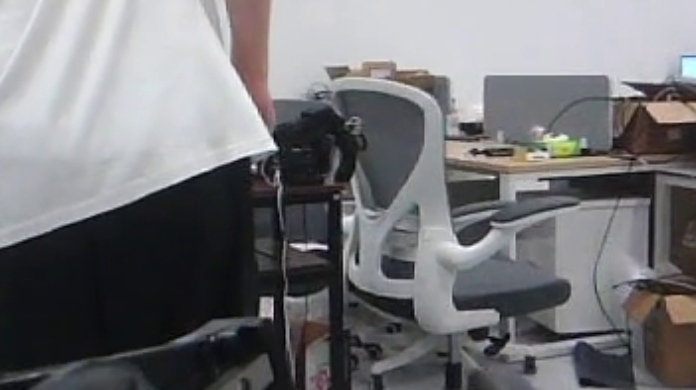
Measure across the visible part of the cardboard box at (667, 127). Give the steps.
True size ~ 22.3 cm
Edges: (667, 101), (667, 155)
Apparent size = 155 - 101 = 54 px
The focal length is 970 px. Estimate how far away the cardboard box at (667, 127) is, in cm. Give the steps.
Depth = focal length * true size / apparent size = 970 * 22.3 / 54 = 400.6 cm
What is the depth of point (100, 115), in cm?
128.3
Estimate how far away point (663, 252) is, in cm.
388.9
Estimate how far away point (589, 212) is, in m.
3.777
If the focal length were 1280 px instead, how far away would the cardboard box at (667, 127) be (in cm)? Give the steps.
Depth = focal length * true size / apparent size = 1280 * 22.3 / 54 = 528.6 cm
